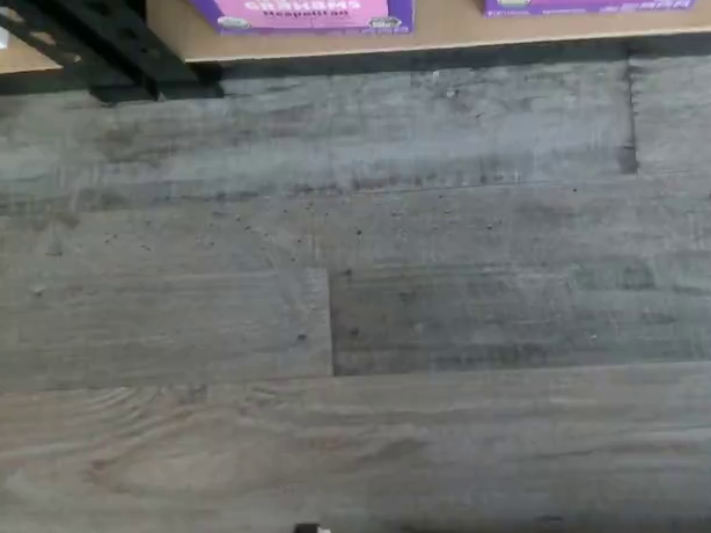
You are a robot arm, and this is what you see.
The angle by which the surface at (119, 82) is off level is 89 deg.
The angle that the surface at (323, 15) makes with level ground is 86 deg.
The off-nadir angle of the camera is 8 deg.
